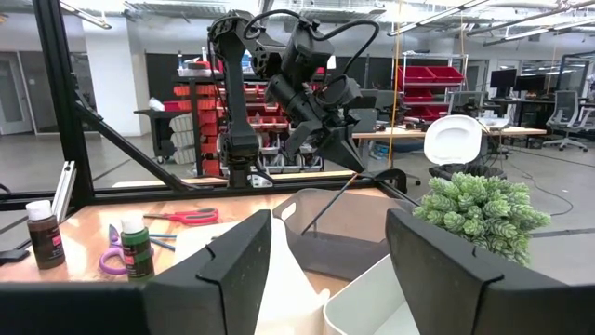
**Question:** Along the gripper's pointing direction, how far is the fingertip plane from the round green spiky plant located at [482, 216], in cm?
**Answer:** Estimated 22.0 centimetres.

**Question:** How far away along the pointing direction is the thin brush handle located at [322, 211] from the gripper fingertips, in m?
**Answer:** The thin brush handle located at [322, 211]: 0.379 metres.

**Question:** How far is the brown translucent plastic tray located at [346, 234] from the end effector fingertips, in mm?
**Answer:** The gap is 440 millimetres.

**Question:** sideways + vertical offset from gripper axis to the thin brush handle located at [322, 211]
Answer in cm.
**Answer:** The alignment correction needed for the thin brush handle located at [322, 211] in the end effector's frame is 3.1 centimetres right and 20.3 centimetres down.

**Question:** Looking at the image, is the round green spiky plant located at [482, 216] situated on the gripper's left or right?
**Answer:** I'd say right.

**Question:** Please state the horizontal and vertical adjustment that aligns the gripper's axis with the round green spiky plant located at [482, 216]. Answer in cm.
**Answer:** It's 21.2 centimetres right and 12.3 centimetres down in the gripper's frame.

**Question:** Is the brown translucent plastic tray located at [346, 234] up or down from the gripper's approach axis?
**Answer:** Move the gripper down.

